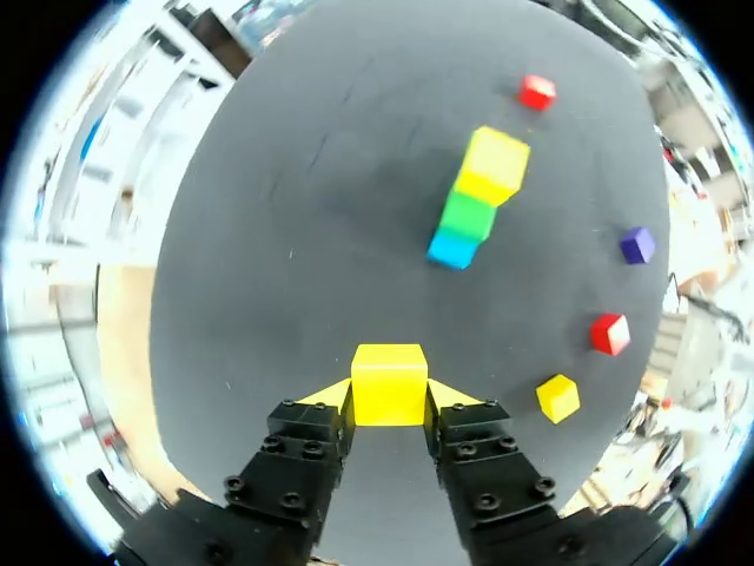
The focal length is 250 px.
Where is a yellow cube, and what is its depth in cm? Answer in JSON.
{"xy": [389, 380], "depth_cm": 9.7}
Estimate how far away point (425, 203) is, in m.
0.202
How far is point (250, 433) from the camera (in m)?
0.221
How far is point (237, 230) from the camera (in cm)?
22.0
